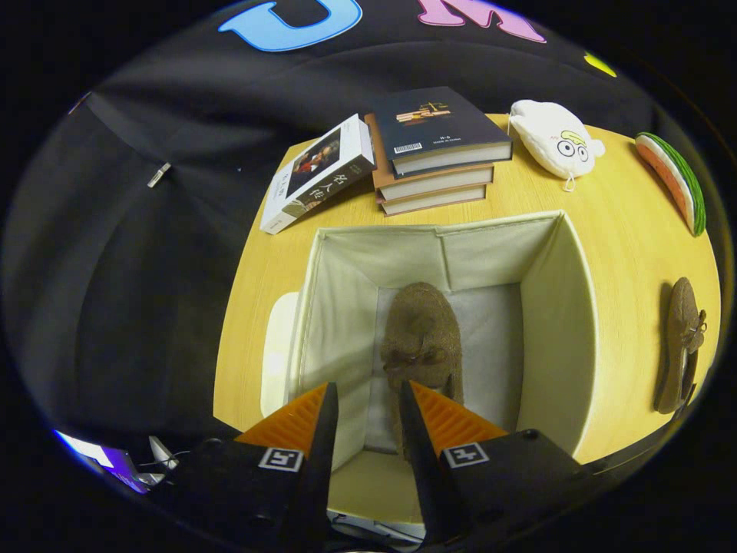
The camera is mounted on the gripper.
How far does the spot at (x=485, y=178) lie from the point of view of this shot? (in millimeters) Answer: 309 millimeters
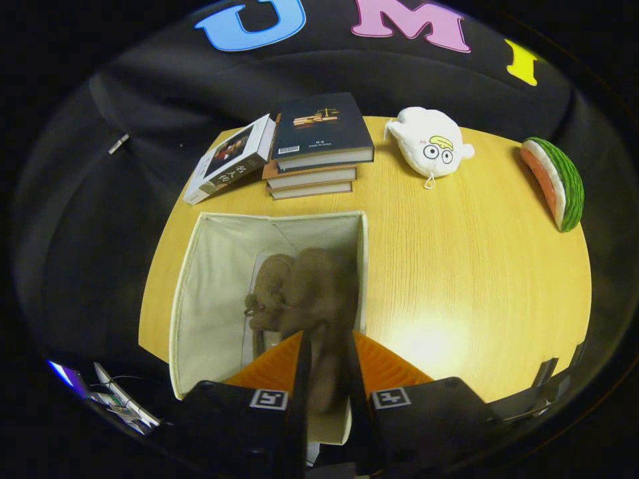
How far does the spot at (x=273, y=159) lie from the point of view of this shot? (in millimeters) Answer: 341 millimeters
